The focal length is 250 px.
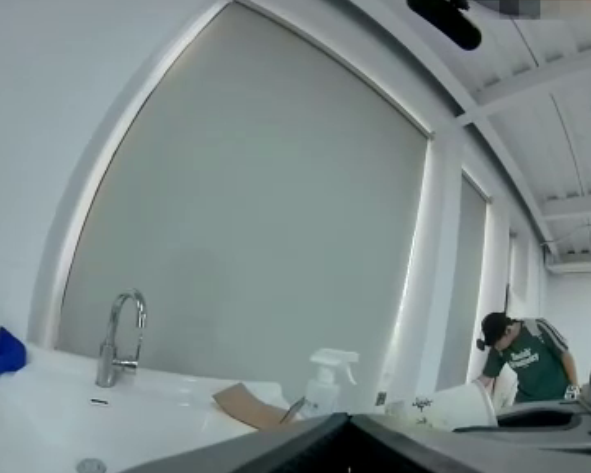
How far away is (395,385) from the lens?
3.822ft

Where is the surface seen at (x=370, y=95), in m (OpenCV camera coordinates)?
(0.439, -0.920, 1.492)

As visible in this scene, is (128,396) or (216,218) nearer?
(128,396)

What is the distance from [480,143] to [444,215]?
3.574 feet

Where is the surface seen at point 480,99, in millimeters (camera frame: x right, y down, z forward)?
(1282, -1108, 1471)

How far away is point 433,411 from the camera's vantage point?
12.0 cm

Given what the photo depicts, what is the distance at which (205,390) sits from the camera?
0.612 meters

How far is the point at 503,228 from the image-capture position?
1928 mm

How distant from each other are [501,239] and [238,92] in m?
2.430

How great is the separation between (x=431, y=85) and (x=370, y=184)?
1028 millimetres

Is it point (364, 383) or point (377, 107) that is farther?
point (377, 107)

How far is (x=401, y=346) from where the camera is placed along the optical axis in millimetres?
1245

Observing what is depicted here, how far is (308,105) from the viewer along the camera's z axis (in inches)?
49.14

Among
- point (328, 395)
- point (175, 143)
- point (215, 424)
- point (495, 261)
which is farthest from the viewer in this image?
point (495, 261)

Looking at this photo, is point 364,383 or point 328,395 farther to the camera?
point 364,383

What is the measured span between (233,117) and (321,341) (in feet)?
3.468

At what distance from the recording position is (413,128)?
165.7 centimetres

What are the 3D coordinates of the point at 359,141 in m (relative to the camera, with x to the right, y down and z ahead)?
(0.340, -0.545, 1.366)

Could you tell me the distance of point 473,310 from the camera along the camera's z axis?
67.92 inches

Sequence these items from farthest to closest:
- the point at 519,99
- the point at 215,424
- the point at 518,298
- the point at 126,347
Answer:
the point at 518,298 > the point at 519,99 > the point at 126,347 > the point at 215,424

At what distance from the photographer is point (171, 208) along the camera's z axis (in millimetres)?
890

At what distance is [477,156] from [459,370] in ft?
6.086

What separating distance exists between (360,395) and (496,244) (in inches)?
77.02
